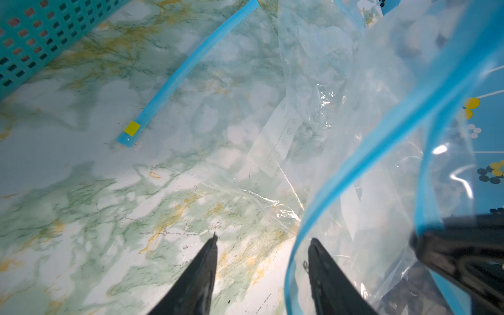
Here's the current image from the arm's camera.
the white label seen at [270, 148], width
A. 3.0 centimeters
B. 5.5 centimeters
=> B.
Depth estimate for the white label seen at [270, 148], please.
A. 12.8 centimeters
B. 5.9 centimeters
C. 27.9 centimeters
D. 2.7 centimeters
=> C.
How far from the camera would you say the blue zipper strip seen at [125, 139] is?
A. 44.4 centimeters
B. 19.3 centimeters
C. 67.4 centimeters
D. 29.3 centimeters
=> B.
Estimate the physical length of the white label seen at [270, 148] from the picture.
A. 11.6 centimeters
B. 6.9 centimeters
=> A.
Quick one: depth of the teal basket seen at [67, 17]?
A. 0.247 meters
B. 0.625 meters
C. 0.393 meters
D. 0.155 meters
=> D.
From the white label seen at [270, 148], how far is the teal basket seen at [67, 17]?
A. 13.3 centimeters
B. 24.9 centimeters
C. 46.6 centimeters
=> B.
